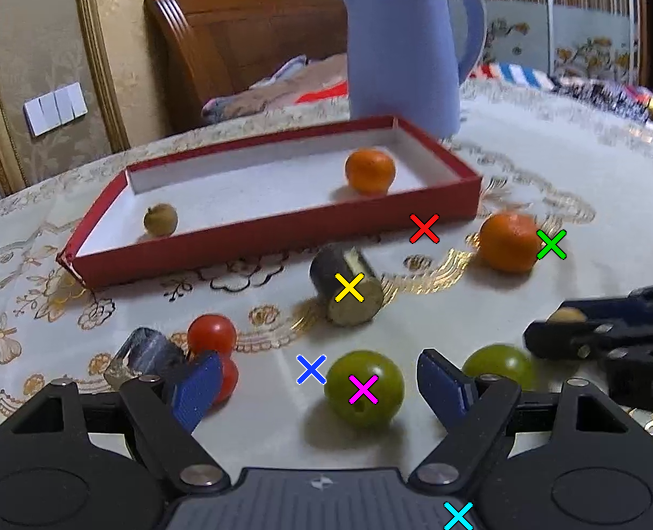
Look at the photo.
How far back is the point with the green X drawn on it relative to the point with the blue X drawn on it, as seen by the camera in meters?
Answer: 0.062
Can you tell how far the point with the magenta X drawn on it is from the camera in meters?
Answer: 0.159
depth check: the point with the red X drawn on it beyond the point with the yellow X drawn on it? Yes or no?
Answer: Yes.
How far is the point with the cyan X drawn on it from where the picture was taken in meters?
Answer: 0.050
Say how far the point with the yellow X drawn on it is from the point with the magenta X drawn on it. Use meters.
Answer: 0.064
